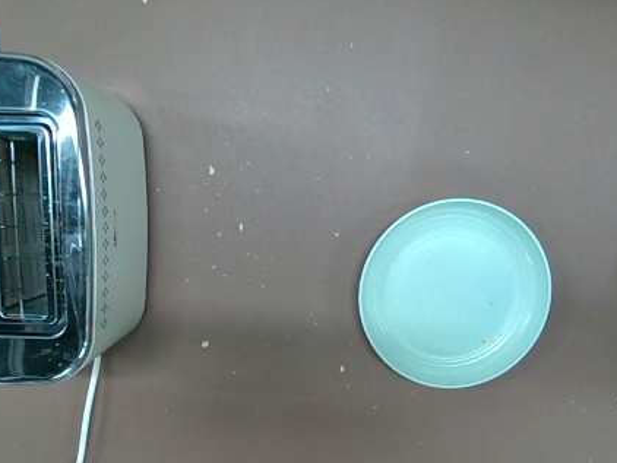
Q1. Does the right half of the photo contain less or more of the blue plate seen at x=455, y=278 than the left half?
a: more
b: less
A1. a

Q2. Would pulling the blue plate seen at x=455, y=278 to the right bring it closer to the centre of the photo?
a: no
b: yes
A2. a

